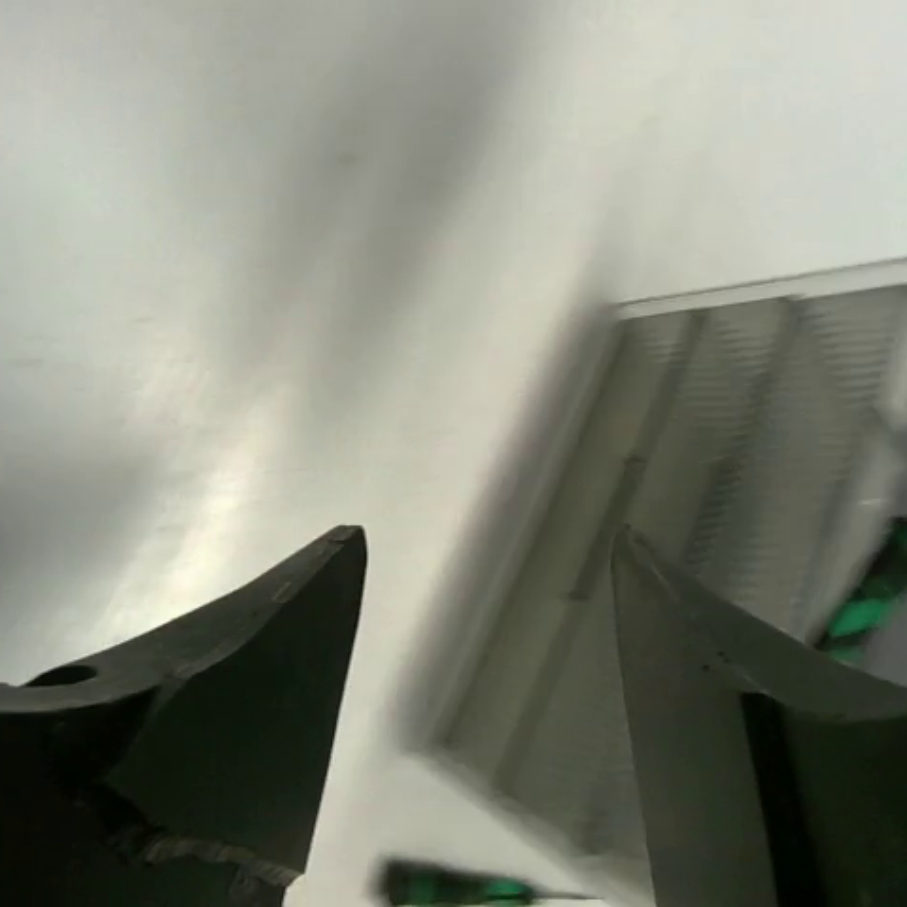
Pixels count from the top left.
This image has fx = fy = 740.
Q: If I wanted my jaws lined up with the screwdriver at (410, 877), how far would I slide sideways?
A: Left 0.042 metres.
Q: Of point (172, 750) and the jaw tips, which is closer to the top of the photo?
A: The jaw tips.
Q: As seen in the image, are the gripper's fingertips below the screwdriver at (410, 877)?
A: No.
